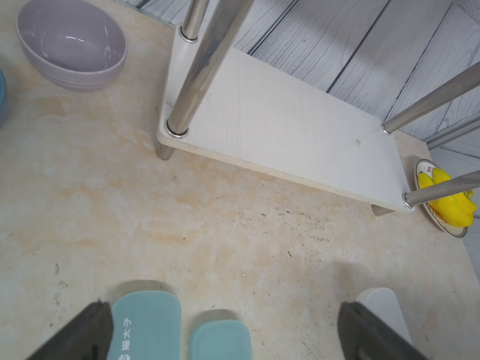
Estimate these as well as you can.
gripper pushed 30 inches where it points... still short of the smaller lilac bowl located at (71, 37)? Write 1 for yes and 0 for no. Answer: 0
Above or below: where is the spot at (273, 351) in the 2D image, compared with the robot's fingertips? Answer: below
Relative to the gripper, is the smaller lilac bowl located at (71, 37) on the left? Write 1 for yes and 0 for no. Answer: 1
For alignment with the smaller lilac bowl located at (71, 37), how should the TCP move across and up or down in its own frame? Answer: 7.5 inches left, 3.5 inches up
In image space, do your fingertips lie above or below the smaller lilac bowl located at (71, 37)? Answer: below
